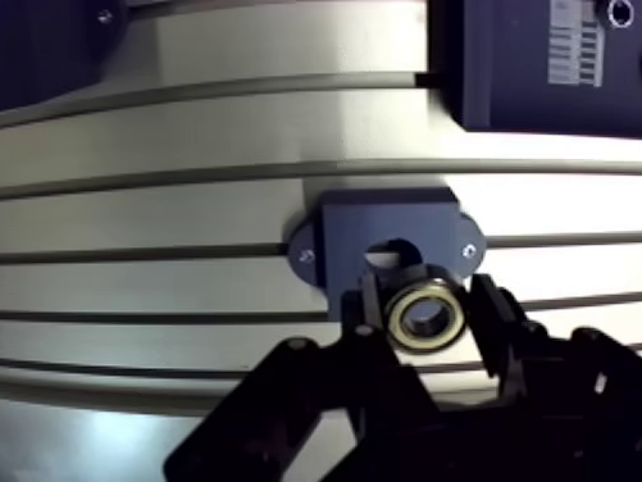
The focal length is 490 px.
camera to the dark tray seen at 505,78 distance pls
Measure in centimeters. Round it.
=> Somewhere near 25 centimeters.
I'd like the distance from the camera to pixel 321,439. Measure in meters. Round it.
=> It's about 0.36 meters away.
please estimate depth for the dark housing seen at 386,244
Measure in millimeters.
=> Looks like 289 millimeters.
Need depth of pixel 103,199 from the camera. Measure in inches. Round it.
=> Close to 11 inches.
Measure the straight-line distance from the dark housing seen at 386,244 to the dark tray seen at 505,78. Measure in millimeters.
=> ~118 millimeters
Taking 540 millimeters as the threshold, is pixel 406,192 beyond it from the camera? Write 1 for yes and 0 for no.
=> 0
